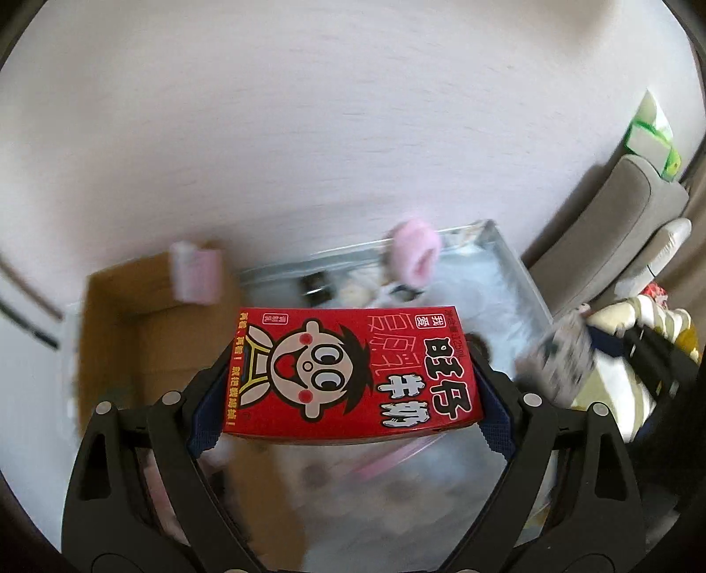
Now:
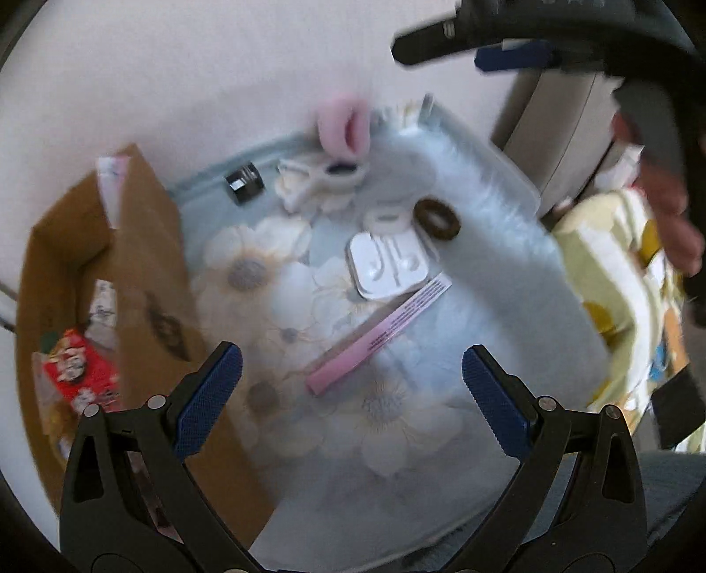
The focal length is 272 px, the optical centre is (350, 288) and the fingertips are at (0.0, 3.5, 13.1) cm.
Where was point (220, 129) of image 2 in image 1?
[303, 237]
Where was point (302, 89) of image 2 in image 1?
[383, 211]
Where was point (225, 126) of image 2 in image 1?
[305, 232]
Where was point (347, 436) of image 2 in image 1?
[374, 508]
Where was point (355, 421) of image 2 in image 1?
[382, 500]
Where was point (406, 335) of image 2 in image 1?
[431, 448]
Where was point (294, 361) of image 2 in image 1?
[343, 452]
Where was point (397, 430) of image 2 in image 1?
[410, 508]
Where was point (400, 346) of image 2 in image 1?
[425, 455]
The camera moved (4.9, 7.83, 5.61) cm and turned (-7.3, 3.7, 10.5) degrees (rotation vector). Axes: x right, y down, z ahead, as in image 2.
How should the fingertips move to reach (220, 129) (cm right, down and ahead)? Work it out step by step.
Match in image 1: (303, 237)
Lens distortion: too large to triangulate
Depth: about 20.7 cm
Right of the camera: about -12.6 cm
Down from the camera: about -15.3 cm
From the fingertips = (right, down, depth) - fingertips = (-12.6, -15.3, 20.7) - (0.0, 3.5, 13.1) = (-12.6, -18.8, 7.6) cm
If I closed now, would that point be between the fingertips? no
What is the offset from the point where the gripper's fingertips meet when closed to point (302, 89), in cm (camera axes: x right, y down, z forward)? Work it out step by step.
Match in image 1: (383, 211)
Lens distortion: too large to triangulate
Depth: about 21.5 cm
Right of the camera: about -4.8 cm
Down from the camera: about -19.9 cm
From the fingertips = (right, down, depth) - fingertips = (-4.8, -19.9, 21.5) - (0.0, 3.5, 13.1) = (-4.8, -23.4, 8.4) cm
If I closed now, would that point be between the fingertips? no
